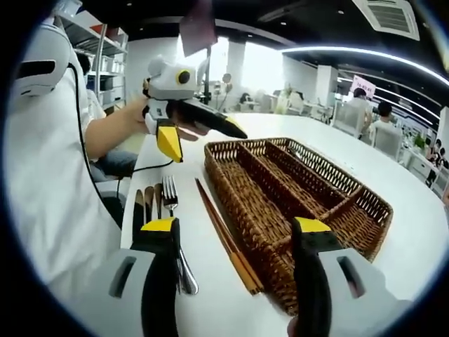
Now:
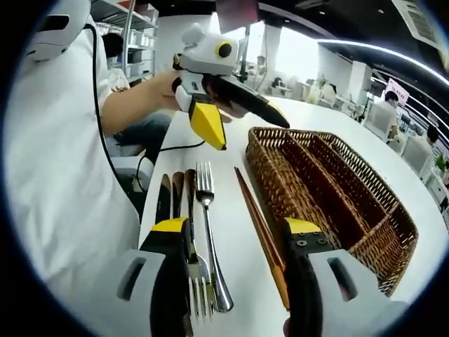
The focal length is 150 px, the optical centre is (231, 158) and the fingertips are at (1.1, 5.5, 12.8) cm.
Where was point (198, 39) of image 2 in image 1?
[161, 69]
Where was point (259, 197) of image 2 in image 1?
[216, 200]
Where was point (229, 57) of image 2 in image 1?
[189, 83]
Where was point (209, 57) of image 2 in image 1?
[171, 84]
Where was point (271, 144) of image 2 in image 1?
[228, 155]
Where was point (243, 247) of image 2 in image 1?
[205, 240]
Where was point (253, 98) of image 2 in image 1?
[213, 116]
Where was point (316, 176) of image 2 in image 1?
[267, 177]
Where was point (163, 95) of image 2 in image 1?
[136, 121]
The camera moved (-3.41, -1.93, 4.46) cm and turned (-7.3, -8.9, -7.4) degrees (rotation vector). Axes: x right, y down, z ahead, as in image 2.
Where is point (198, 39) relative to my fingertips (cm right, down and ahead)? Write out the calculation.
Match in image 1: (161, 69)
Lens distortion: too large to triangulate
Depth ~ 15.6 cm
Right of the camera ~ -4.7 cm
Down from the camera ~ -16.6 cm
From the fingertips = (right, down, depth) - fingertips = (-4.7, -16.6, 15.6) - (1.1, 5.5, 12.8) = (-5.8, -22.1, 2.8) cm
Would the fingertips close on that exact spot? no
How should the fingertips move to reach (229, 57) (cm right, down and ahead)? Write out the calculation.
Match in image 1: (189, 83)
Lens distortion: too large to triangulate
Depth ~ 18.3 cm
Right of the camera ~ -0.3 cm
Down from the camera ~ -14.7 cm
From the fingertips = (right, down, depth) - fingertips = (-0.3, -14.7, 18.3) - (1.1, 5.5, 12.8) = (-1.4, -20.2, 5.5) cm
Would the fingertips close on that exact spot? no
